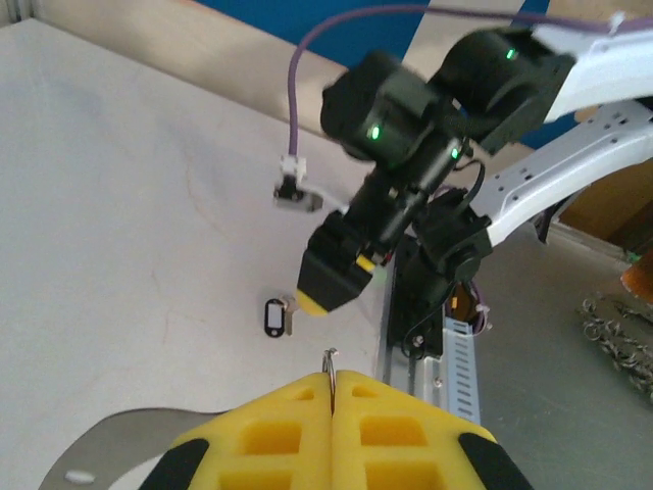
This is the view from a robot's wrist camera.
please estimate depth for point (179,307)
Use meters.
Estimated at 0.418 meters.
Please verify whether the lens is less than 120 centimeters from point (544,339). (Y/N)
Y
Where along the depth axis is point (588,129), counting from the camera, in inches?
Somewhere near 16.5 inches.
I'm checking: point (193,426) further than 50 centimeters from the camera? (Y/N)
N
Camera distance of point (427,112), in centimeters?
28.6 centimeters from the camera.
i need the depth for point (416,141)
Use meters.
Its depth is about 0.293 meters.
